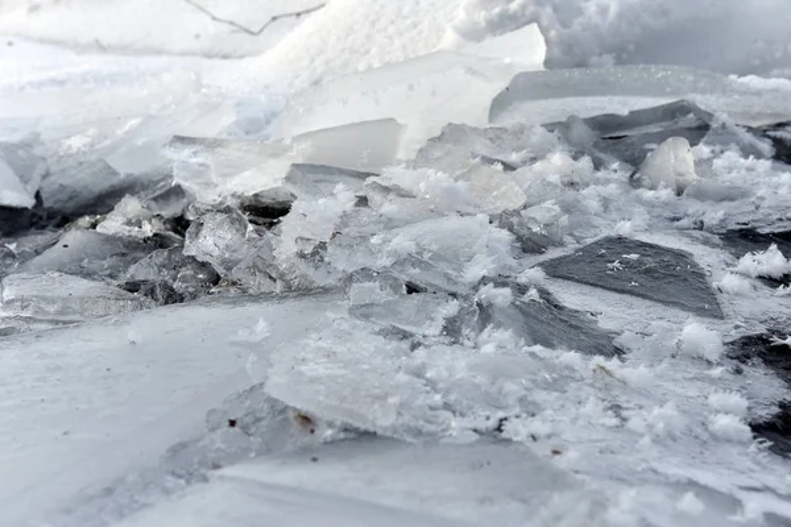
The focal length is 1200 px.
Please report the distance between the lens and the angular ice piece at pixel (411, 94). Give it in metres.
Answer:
approximately 1.532 m
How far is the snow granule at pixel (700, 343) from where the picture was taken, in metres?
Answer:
approximately 1.015 m
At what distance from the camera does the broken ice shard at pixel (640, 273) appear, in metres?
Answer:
approximately 1.147 m
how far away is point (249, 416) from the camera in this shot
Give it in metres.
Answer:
approximately 0.929 m
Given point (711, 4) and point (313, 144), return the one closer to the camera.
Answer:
point (313, 144)
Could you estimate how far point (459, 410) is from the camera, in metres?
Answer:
approximately 0.924 m
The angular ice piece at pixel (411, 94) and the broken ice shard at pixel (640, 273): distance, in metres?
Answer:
approximately 0.494 m
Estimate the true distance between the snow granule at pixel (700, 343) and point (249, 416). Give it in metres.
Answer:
approximately 0.385 m
